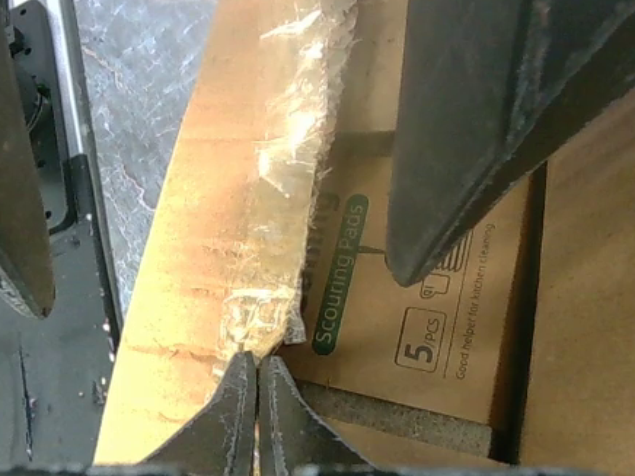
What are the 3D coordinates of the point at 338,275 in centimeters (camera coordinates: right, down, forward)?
(0.6, 1.1, 17.0)

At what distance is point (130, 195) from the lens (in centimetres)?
35.3

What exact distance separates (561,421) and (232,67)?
0.14 m

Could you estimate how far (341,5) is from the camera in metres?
0.18

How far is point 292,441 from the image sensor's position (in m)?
0.08

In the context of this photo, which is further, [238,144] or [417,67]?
[238,144]

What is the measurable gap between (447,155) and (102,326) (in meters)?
0.27

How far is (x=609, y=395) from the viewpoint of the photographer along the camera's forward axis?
121mm

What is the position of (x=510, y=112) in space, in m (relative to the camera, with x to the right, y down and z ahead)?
(0.028, -0.018, 0.087)

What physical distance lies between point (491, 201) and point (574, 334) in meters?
0.05

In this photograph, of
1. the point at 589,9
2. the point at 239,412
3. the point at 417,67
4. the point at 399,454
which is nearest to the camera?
the point at 589,9

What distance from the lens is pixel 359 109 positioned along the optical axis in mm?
188

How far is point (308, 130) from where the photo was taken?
171 mm

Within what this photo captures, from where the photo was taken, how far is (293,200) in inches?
6.52

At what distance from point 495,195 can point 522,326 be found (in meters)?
0.06

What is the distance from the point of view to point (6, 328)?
33.8 cm

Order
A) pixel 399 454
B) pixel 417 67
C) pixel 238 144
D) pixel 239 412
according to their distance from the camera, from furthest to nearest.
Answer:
pixel 238 144
pixel 399 454
pixel 417 67
pixel 239 412

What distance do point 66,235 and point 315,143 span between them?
245 millimetres

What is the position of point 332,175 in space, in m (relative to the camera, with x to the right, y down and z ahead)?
(0.005, -0.020, 0.184)

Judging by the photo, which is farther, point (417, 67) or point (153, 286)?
point (153, 286)

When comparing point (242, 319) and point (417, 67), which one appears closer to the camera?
point (417, 67)

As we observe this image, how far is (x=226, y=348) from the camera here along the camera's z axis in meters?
0.15
